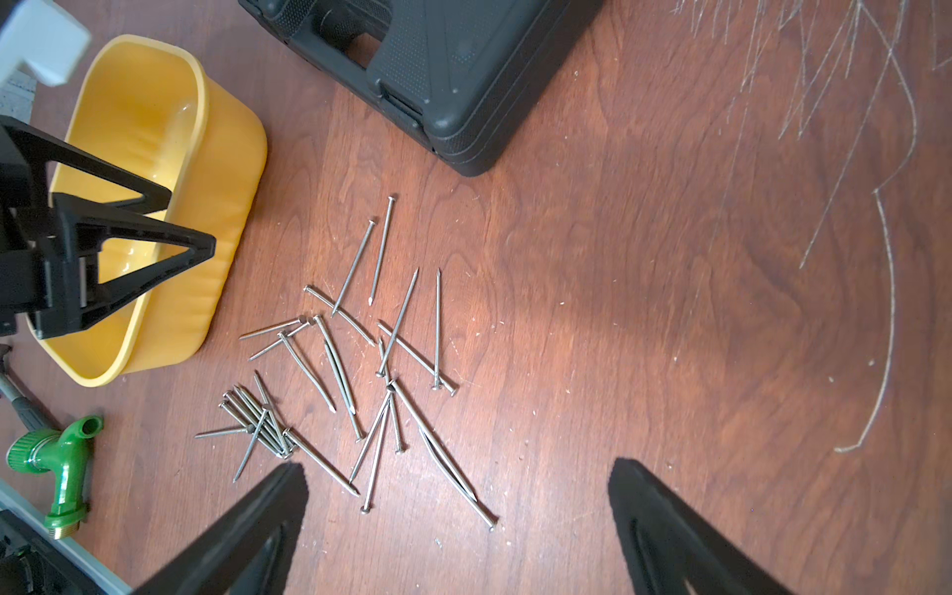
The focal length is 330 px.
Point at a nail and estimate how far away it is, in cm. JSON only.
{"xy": [372, 219], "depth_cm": 24.5}
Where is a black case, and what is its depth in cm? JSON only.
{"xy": [467, 58], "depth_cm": 16.0}
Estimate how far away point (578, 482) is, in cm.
18.8
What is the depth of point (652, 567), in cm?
8.1
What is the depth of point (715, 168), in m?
0.177
